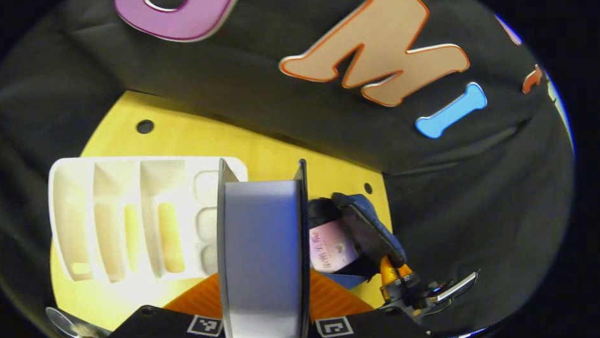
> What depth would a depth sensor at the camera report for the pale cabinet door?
no pale cabinet door in view
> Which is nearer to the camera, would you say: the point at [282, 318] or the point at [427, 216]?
the point at [282, 318]
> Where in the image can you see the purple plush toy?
no purple plush toy in view
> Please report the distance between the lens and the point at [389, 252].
33.0 centimetres
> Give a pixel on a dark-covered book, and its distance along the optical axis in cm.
[261, 278], 7.5 centimetres
